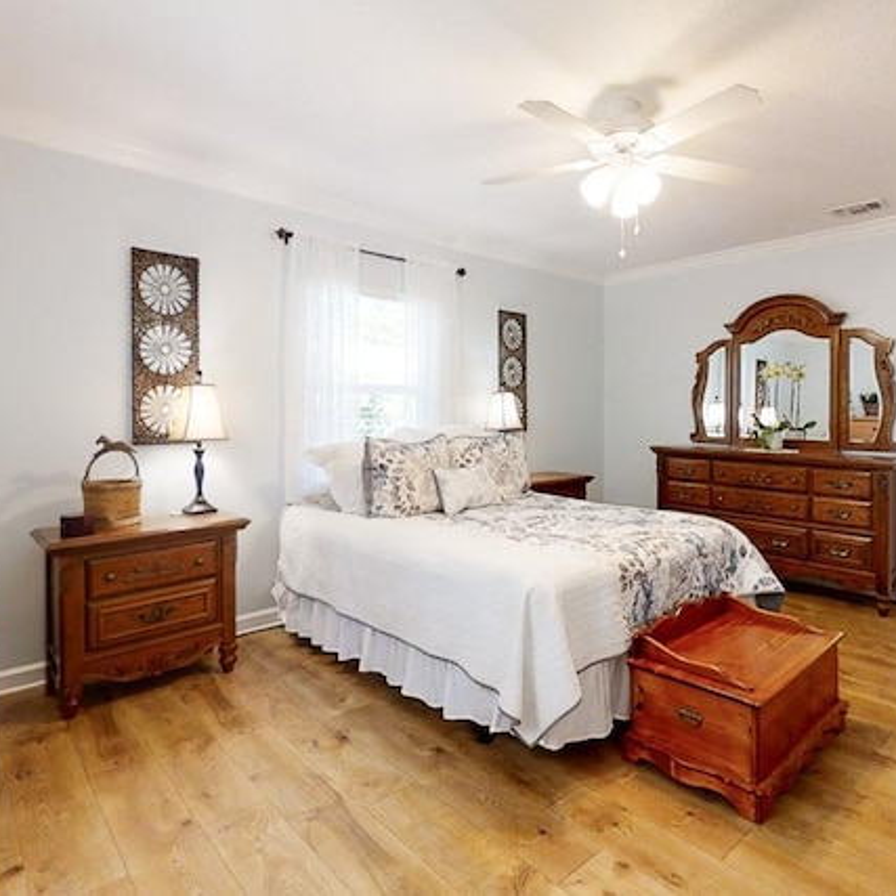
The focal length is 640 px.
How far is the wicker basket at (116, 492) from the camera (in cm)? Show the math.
Edges: (104, 435), (104, 529)
Physical size ≈ 40.0 cm
Apparent size = 529 - 435 = 94 px
Depth = focal length * physical size / apparent size = 640 * 40.0 / 94 = 272.3 cm
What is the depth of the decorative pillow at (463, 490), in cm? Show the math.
Edges: (439, 498), (497, 485)
Physical size ≈ 31.5 cm
Apparent size = sqrt((497 - 439)^2 + (498 - 485)^2) = 59 px
Depth = focal length * physical size / apparent size = 640 * 31.5 / 59 = 341.7 cm
